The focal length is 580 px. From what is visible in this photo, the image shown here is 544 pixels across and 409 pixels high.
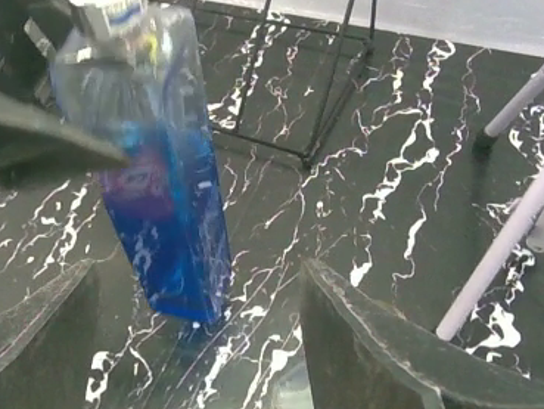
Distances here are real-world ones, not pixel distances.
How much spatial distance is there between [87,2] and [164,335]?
0.344 m

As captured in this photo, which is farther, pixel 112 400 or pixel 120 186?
pixel 112 400

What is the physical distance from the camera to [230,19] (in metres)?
0.772

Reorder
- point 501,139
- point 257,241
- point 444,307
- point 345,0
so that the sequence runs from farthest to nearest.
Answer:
point 345,0, point 501,139, point 257,241, point 444,307

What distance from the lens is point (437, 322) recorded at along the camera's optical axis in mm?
511

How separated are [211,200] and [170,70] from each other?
0.115 meters

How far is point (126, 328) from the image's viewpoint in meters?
0.515

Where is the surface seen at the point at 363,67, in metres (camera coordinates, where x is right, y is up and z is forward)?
(0.107, 0.163, 0.703)

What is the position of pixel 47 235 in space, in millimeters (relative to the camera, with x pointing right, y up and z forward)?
(-232, -32, 577)

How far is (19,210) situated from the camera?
23.55 inches

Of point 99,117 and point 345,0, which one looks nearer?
point 99,117

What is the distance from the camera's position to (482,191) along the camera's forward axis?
23.20 inches

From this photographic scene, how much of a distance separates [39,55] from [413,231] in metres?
0.377

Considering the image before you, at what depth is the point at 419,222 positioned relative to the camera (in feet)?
1.874

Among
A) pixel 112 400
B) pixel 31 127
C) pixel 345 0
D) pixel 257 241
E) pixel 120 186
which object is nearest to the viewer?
pixel 31 127

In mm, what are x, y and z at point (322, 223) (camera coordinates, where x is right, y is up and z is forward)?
(47, -19, 574)

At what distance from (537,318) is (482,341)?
0.171 ft

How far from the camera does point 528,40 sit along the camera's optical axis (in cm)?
69.8

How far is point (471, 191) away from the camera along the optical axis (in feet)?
1.935

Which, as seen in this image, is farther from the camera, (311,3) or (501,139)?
(311,3)

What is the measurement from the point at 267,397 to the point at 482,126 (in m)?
0.369

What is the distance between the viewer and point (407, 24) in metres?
0.734

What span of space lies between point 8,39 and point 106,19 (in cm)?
10.1
